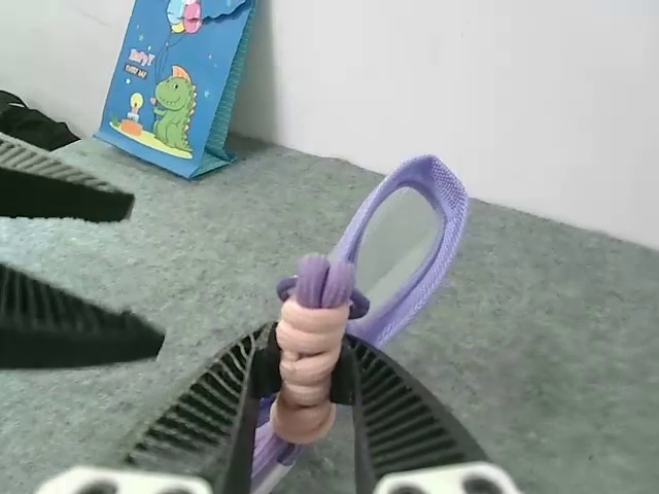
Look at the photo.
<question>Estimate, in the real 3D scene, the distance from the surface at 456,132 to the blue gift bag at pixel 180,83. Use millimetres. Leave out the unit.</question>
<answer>332</answer>
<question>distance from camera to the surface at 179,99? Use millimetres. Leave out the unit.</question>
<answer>565</answer>
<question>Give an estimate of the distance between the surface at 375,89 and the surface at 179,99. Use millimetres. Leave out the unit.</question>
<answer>237</answer>
